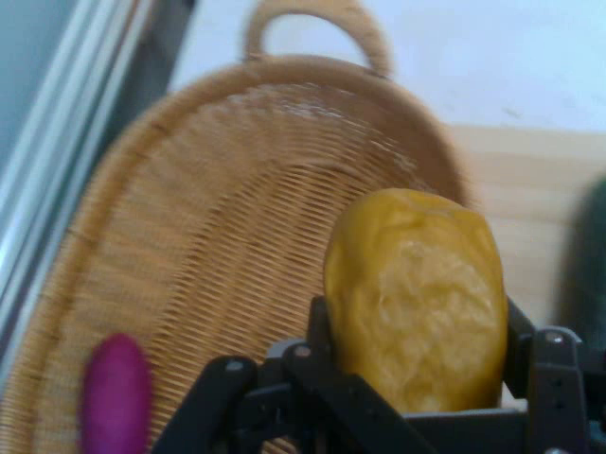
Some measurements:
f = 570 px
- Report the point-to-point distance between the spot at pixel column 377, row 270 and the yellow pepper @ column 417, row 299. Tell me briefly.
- Roughly 1.2 cm in a straight line.
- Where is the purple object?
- In the woven basket
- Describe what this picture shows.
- A black gripper holds a rounded yellow-orange object, which looks like a pepper or fruit, above a woven basket with a purple object in it.
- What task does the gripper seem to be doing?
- It seems to be moving a piece of produce into or out of a basket.
